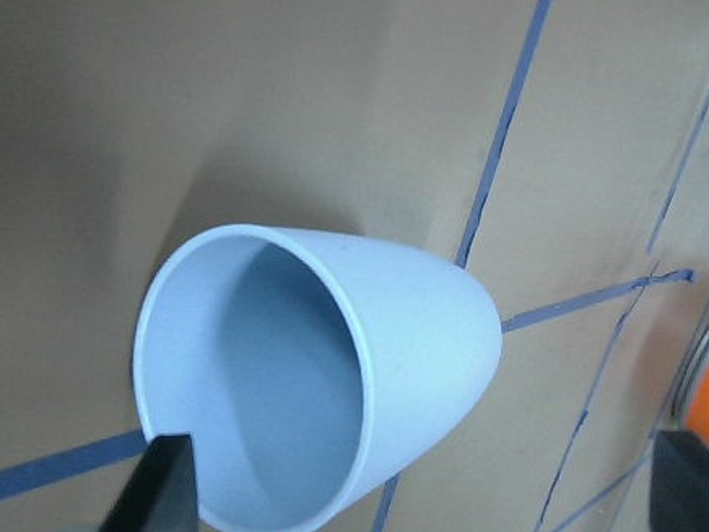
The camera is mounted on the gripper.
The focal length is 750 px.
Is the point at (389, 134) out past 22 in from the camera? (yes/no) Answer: No.
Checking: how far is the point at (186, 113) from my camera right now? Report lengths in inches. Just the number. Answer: 8
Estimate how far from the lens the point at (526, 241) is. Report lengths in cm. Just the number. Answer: 37
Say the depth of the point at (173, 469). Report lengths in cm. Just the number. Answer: 12
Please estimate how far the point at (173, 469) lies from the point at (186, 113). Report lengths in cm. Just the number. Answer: 10
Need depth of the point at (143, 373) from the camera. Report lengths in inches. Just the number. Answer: 8
